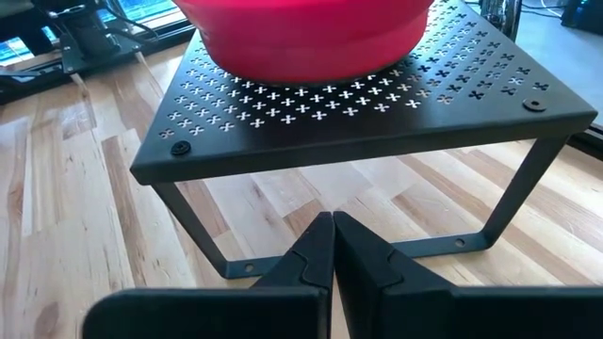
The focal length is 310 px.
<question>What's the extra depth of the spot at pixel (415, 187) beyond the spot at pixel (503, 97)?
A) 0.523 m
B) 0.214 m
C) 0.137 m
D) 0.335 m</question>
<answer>C</answer>
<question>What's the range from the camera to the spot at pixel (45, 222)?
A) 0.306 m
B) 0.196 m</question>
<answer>A</answer>
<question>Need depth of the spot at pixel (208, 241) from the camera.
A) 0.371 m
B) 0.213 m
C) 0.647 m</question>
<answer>B</answer>
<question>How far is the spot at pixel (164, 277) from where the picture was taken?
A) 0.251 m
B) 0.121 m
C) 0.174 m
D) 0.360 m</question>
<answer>A</answer>
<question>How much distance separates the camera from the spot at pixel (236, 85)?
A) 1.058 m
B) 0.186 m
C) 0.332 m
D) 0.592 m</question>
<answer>B</answer>
